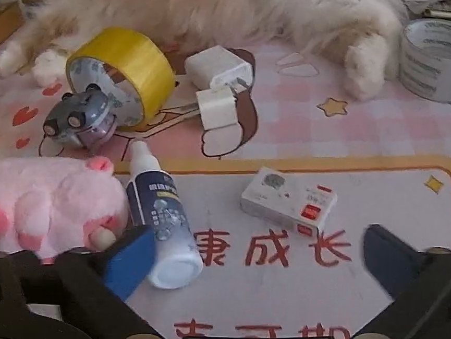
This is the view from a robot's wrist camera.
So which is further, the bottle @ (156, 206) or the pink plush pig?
The bottle.
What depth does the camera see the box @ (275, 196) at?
24.3 centimeters.
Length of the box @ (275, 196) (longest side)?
5.5 centimeters.
